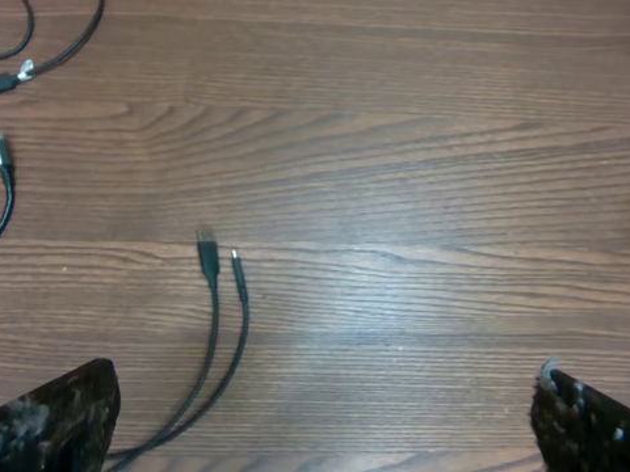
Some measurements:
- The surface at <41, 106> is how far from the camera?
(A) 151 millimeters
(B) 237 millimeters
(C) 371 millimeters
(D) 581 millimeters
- (C) 371 millimeters
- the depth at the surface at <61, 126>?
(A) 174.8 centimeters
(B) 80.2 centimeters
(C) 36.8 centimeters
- (C) 36.8 centimeters
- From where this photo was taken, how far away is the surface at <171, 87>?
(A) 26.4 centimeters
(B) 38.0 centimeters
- (B) 38.0 centimeters
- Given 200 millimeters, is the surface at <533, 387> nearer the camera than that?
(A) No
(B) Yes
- (A) No
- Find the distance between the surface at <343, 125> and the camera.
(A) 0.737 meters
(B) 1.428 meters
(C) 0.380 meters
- (C) 0.380 meters
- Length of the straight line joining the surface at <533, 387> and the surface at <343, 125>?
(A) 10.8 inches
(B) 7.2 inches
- (A) 10.8 inches
